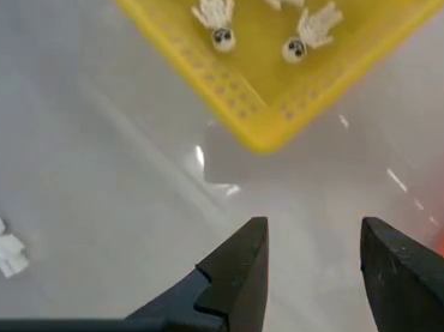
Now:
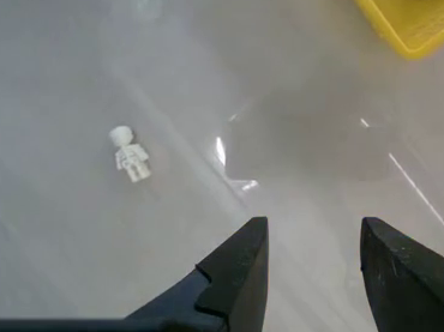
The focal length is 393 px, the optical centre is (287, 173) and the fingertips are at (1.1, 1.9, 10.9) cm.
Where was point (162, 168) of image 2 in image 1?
[41, 255]
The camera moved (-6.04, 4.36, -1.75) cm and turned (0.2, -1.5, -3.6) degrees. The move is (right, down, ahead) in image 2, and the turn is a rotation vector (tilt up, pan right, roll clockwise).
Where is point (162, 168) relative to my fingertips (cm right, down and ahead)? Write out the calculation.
In image 1: (41, 255)
Lens distortion: small
With the camera's turn undone = (41, 255) rotated by (-0.2, 1.5, 3.6) degrees = (50, 240)
Parallax in x = 50 - 162 = -112 px
Pixels from centre = 50 - 287 = -237 px
Depth = (focal length * move right - pixels from centre * move ahead) / parallax = (393 * (-6.04) - (-237) * (-1.75)) / (-112) = (-2373.72 - 414.75) / (-112) = -2788.47 / (-112) = 24.9 cm
Right of the camera = (x - centre x) * depth / focal length = (162 - 287) * 24.9 / 393 = -7.9 cm
Down from the camera = (y - centre y) * depth / focal length = (168 - 173) * 24.9 / 393 = -0.3 cm
From the fingertips = (right, down, depth) - fingertips = (-7.9, -0.3, 24.9) - (1.1, 1.9, 10.9) = (-9.0, -2.2, 14.0) cm
Would closing now pinch that exact spot? no
